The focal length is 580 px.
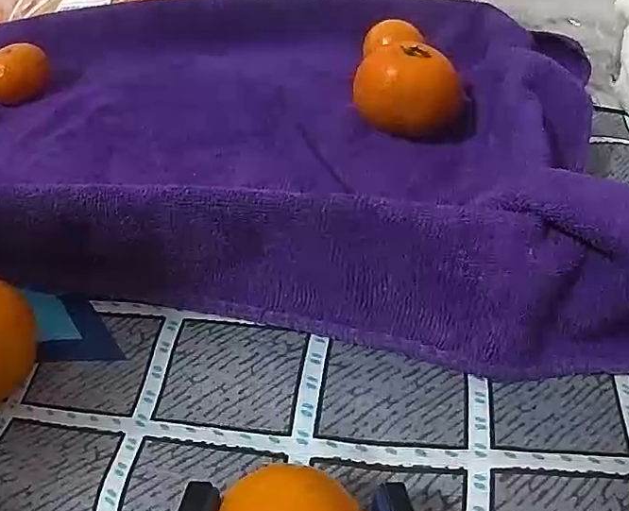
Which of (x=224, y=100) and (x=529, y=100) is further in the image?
(x=224, y=100)

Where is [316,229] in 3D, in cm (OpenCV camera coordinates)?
(0.1, -0.7, 14.6)

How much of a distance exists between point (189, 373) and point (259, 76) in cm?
18.4

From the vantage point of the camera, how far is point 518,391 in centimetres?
13.9

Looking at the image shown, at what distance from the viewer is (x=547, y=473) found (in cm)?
12.0

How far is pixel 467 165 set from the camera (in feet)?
0.689

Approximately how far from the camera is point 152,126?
25.3 centimetres

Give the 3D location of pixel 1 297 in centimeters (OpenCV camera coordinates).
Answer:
(-8.6, 0.9, 14.4)

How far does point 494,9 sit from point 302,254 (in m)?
0.205

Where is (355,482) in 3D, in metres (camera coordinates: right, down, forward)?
(0.009, 0.050, 0.123)

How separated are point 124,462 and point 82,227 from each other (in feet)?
0.227

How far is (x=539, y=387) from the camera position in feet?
0.458

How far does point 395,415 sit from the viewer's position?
13.6 cm

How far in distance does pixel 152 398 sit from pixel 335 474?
0.173ft

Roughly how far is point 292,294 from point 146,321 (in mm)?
45

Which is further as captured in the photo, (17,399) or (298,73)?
(298,73)

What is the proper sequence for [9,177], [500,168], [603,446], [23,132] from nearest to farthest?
[603,446] < [500,168] < [9,177] < [23,132]

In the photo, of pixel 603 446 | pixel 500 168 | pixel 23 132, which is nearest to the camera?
pixel 603 446

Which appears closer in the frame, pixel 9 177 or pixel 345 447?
pixel 345 447

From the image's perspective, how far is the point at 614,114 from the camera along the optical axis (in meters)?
0.254

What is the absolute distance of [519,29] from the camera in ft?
0.852

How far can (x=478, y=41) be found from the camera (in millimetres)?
265
